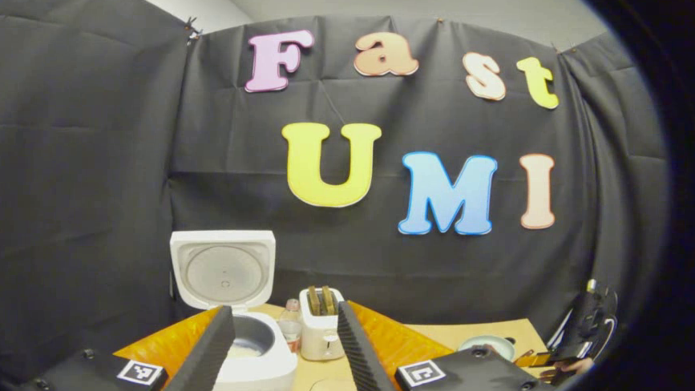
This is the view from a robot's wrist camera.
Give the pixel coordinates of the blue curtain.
This image doesn't seem to have a blue curtain in it.
